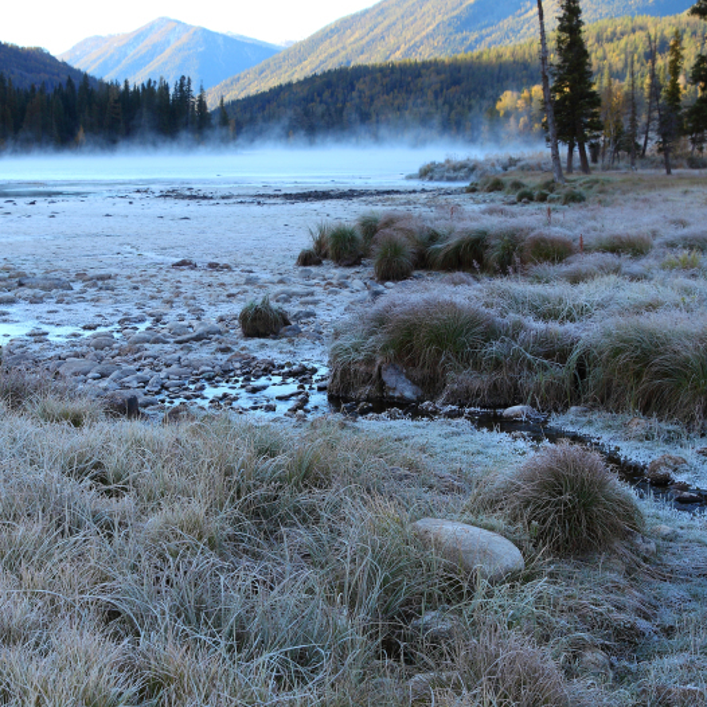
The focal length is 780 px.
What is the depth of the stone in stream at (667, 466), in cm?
557.8
